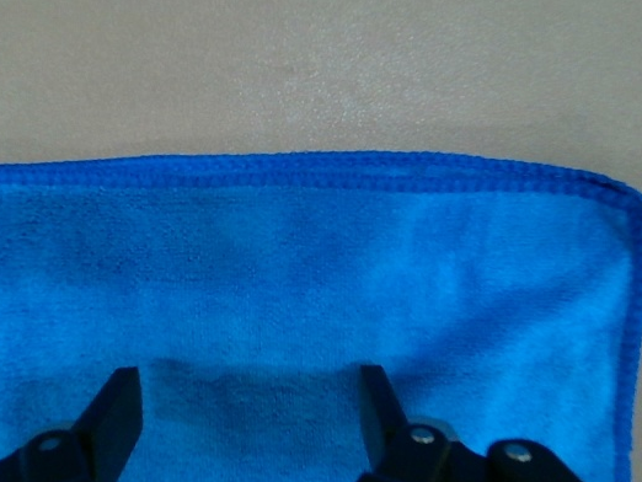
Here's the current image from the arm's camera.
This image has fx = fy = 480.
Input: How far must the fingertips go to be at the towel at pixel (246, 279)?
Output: 4.1 centimetres
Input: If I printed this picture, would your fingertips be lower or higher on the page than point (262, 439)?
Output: higher
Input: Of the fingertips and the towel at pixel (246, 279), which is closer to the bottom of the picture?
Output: the fingertips
